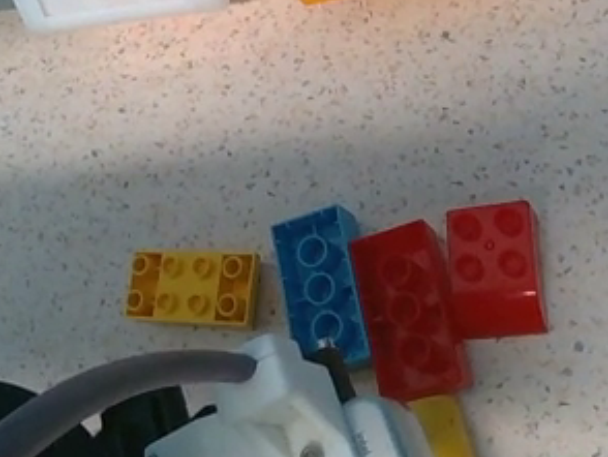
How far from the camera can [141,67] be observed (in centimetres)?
42.2

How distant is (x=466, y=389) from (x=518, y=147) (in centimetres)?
9.9

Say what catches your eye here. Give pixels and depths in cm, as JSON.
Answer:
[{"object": "blue brick", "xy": [319, 284], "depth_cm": 32.7}, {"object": "red brick", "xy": [412, 307], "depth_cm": 30.9}, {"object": "flat yellow-orange brick", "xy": [193, 288], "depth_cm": 35.3}]

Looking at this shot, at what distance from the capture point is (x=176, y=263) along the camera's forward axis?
35.6cm

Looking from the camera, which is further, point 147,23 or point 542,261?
point 147,23

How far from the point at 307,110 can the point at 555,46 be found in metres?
0.11

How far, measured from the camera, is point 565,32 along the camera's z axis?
1.085 ft

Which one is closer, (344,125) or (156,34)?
(344,125)

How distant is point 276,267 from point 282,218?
0.075 feet

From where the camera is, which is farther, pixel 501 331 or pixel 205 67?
pixel 205 67

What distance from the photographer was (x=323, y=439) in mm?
193

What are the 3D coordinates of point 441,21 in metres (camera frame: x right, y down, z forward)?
(0.061, -0.091, 0.356)

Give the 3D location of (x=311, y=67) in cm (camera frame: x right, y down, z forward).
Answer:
(0.3, -7.6, 37.8)

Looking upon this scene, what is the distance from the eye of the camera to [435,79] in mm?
350

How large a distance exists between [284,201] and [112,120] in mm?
115

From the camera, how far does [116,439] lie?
9.03 inches

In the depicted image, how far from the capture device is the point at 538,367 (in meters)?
0.30

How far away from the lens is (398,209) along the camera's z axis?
1.123ft
